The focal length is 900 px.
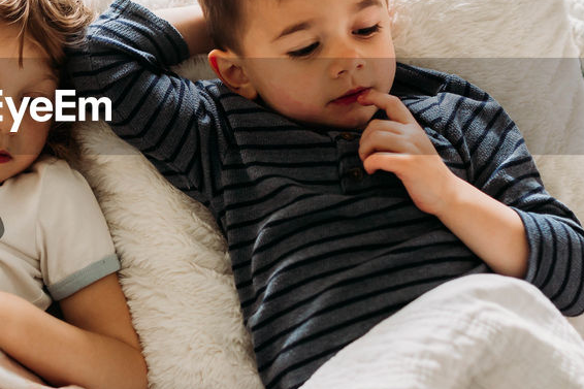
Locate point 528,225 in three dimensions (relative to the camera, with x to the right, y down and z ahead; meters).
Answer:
(0.23, 0.03, 0.95)

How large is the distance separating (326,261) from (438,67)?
299 mm

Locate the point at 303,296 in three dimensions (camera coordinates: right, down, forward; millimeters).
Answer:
(10, 102, 940)

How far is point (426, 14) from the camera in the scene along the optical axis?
1077mm

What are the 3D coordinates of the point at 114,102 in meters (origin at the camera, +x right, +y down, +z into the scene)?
(-0.19, -0.10, 0.97)

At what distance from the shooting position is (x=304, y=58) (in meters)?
0.96

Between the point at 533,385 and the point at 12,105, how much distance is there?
1.89 feet

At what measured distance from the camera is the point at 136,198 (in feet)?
3.30

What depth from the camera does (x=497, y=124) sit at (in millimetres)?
1053

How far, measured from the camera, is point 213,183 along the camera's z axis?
1005mm

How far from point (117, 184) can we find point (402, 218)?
316mm

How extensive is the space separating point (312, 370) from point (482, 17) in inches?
18.1

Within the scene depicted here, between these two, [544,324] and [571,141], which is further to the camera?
[571,141]

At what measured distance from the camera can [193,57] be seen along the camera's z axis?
1.09 meters

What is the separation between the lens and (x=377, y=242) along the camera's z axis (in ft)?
3.15

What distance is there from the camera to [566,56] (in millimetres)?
1132

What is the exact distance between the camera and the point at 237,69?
40.0 inches

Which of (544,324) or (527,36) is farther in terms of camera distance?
(527,36)

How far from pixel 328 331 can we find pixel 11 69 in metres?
0.43

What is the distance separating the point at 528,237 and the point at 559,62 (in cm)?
28
